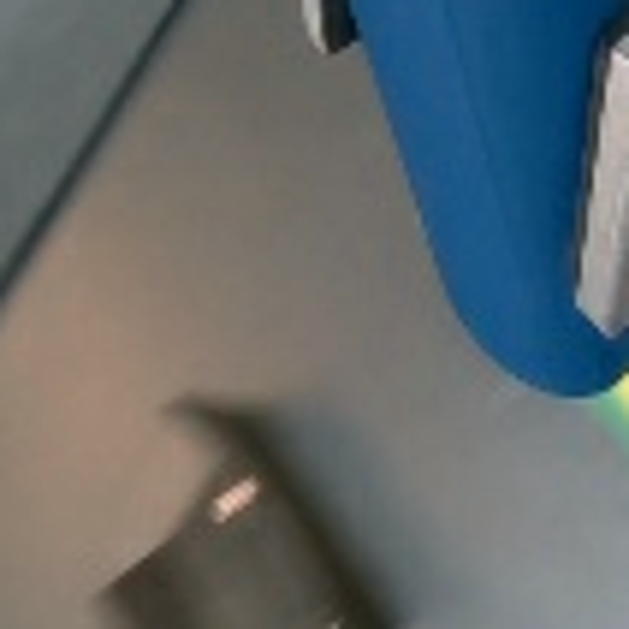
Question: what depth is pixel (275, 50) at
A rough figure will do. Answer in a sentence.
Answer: The depth is 527 millimeters.

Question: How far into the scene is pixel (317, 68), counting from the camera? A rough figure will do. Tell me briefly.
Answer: Depth: 514 millimeters.

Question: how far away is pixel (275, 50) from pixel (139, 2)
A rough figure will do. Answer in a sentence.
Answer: I get 86 millimeters.

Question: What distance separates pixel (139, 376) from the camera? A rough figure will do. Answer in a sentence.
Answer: It's roughly 547 millimeters from the lens.

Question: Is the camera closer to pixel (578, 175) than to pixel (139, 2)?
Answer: Yep

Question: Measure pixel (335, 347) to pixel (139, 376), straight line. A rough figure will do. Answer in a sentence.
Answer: It's about 123 millimeters.

